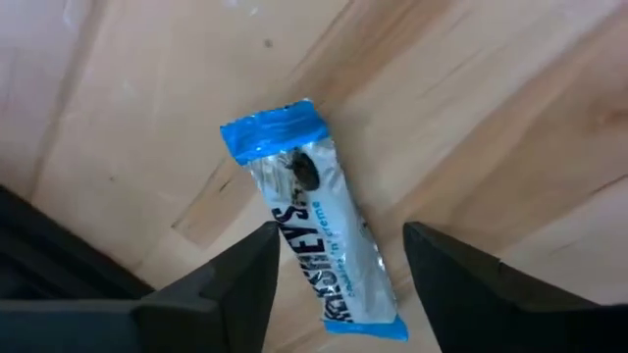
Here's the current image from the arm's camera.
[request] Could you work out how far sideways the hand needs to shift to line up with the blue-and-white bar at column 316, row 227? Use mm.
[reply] left 10 millimeters
